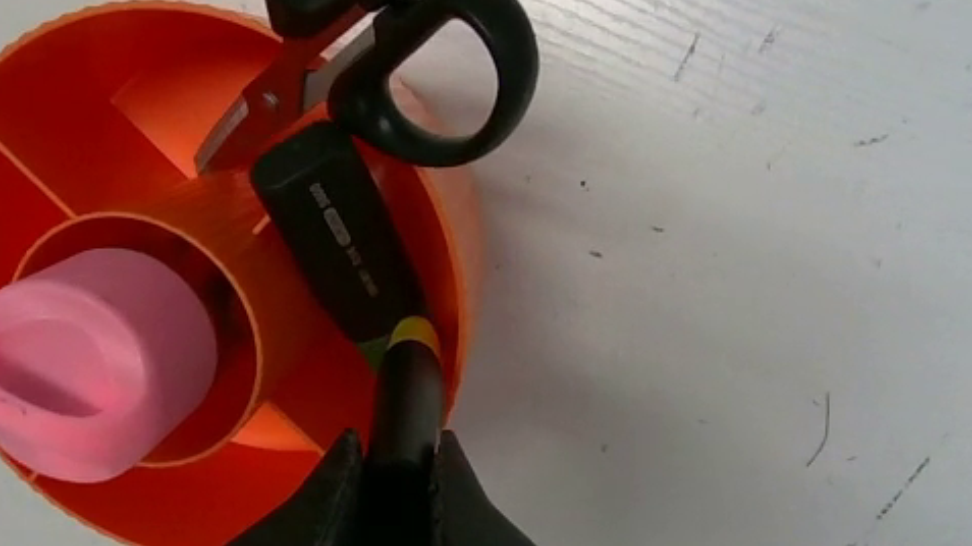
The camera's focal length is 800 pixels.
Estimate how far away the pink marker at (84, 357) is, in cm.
14.6
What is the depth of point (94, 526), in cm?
23.0
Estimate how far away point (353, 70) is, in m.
0.156
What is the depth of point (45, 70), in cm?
19.5
